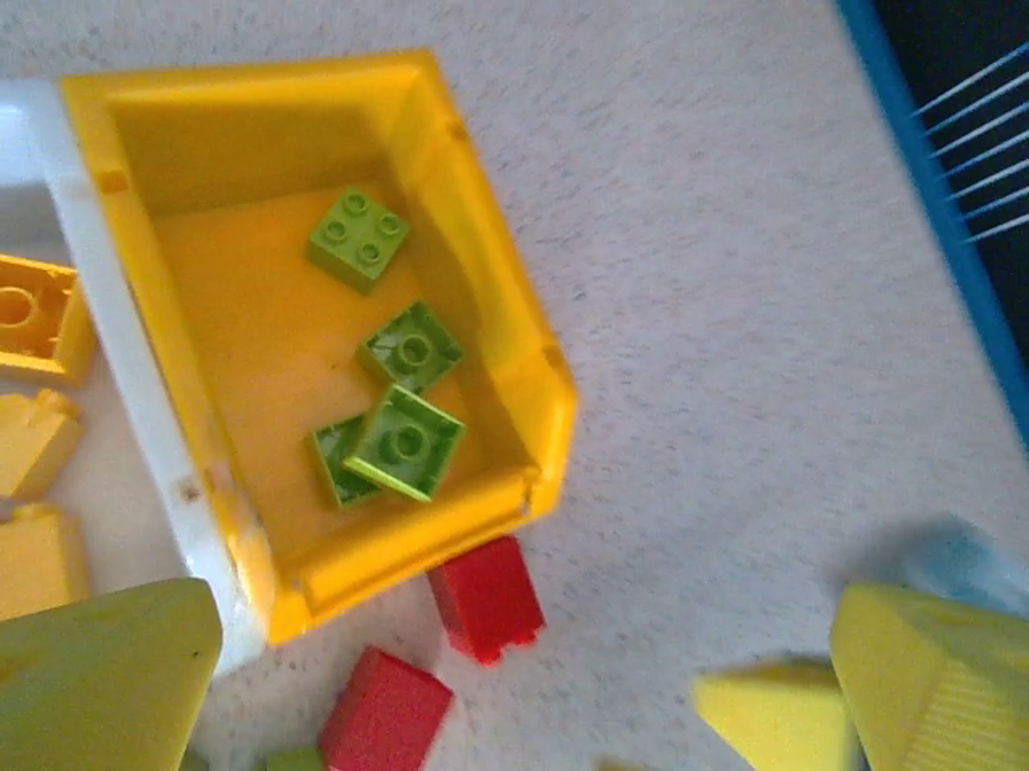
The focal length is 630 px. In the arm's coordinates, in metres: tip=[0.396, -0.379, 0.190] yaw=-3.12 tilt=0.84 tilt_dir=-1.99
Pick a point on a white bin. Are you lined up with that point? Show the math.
White bin: at (137, 387)
Where the gripper would land if it went straight down: (355, 579)
Error right in the picture ≈ -0.069 m
Error up in the picture ≈ 0.051 m
Picture right, in the arm's axes = (cos(yaw), sin(yaw)) = (cos(-3.12), sin(-3.12)) = (-1.000, -0.022)
Picture up, in the arm's axes = (-sin(yaw), cos(yaw)) = (0.022, -1.000)
Move = error right * picture right + error up * picture up = -0.069 * (-1.000, -0.022) + 0.051 * (0.022, -1.000) = (0.070, -0.049) m
New position = tip + move = (0.396, -0.379) + (0.070, -0.049) = (0.466, -0.428) m
Distance to move = sqrt(0.070^2 + (-0.049)^2) = 0.085 m
Lined up (within 0.02 m)? 0.085 >= 0.02, so no
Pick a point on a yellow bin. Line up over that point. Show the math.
Yellow bin: at (484, 241)
Where the gripper would land if it went straight down: (355, 579)
Error right in the picture ≈ 0.030 m
Error up in the picture ≈ 0.116 m
Picture right, in the arm's axes = (cos(yaw), sin(yaw)) = (cos(-3.12), sin(-3.12)) = (-1.000, -0.022)
Picture up, in the arm's axes = (-sin(yaw), cos(yaw)) = (0.022, -1.000)
Move = error right * picture right + error up * picture up = 0.030 * (-1.000, -0.022) + 0.116 * (0.022, -1.000) = (-0.027, -0.117) m
New position = tip + move = (0.396, -0.379) + (-0.027, -0.117) = (0.369, -0.496) m
Distance to move = sqrt((-0.027)^2 + (-0.117)^2) = 0.120 m
Lined up before moving (within 0.02 m)? 0.120 >= 0.02, so no
